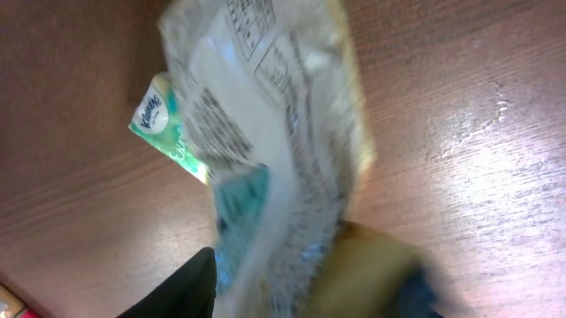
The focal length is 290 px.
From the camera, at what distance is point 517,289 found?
24.2 centimetres

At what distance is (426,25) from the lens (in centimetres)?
17.3

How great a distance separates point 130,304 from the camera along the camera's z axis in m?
0.373

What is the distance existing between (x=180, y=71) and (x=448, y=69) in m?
0.170

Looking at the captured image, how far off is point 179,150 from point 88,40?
114 millimetres

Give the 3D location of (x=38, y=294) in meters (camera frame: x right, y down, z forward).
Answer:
(-0.348, 0.197, 0.409)

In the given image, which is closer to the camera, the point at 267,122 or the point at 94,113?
the point at 267,122

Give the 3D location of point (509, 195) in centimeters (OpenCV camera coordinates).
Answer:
(16.8, 2.8, 20.8)

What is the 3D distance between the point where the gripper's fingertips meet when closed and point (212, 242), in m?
0.214

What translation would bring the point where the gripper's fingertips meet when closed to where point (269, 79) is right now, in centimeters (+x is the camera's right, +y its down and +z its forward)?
(-0.6, -7.8, 6.5)

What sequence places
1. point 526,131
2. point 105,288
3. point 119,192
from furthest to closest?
point 105,288 > point 119,192 > point 526,131

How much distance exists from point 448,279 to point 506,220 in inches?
2.88

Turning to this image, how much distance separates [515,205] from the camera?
210 millimetres

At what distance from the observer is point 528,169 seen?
0.197 meters

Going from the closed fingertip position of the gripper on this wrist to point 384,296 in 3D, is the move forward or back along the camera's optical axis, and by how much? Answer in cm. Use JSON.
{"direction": "back", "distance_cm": 3.0}

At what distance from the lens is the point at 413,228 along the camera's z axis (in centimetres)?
23.6

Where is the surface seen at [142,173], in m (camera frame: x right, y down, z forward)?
(-0.130, 0.015, 0.269)

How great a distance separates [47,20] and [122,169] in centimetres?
13.2

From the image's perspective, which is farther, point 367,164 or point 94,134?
point 94,134

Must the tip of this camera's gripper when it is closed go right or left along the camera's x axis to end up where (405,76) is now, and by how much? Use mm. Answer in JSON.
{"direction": "right", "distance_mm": 82}

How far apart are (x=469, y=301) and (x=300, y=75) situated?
0.848 ft

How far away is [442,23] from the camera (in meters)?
0.171

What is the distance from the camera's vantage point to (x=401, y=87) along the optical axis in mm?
191

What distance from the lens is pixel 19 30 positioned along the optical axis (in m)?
0.229

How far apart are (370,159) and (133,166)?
0.212 m

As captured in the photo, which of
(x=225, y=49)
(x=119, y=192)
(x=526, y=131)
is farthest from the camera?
(x=119, y=192)

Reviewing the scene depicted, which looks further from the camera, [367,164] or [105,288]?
[105,288]
